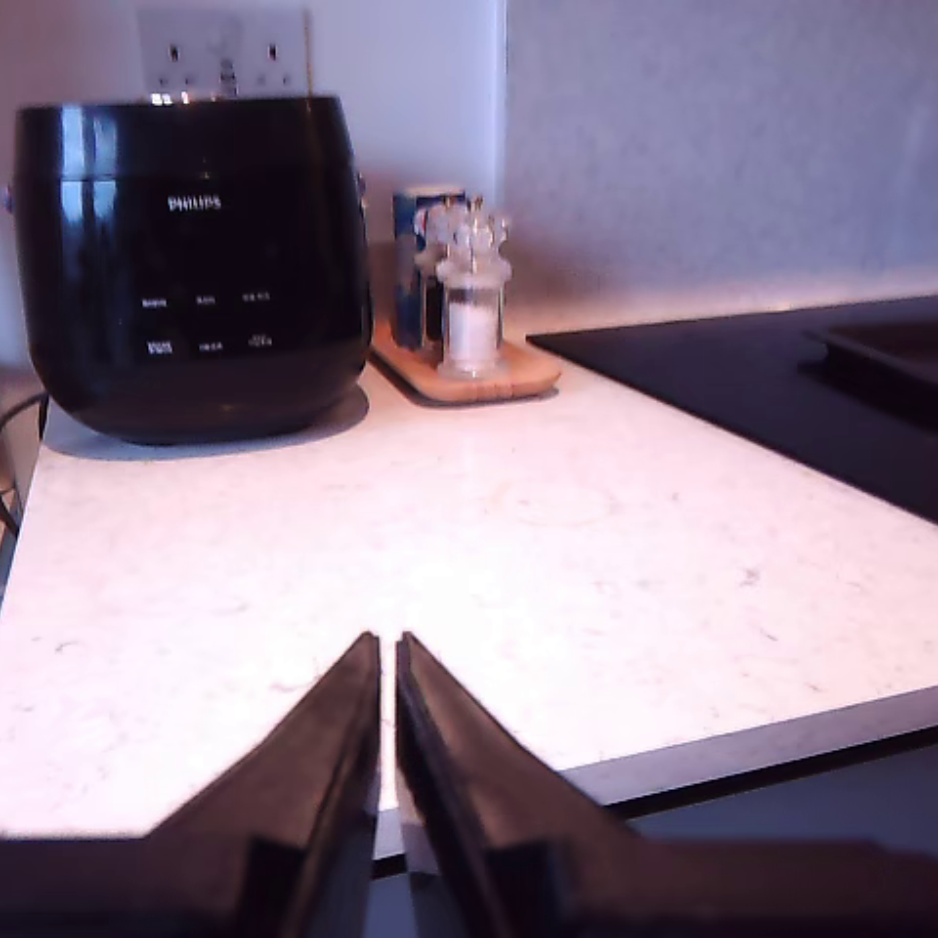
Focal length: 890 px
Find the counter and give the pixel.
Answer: (477, 567)
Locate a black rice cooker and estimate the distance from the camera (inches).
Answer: (194, 266), 22 inches
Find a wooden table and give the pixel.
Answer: not in view
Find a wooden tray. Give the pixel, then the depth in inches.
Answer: (483, 387), 28 inches
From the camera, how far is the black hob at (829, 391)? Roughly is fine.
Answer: 28 inches
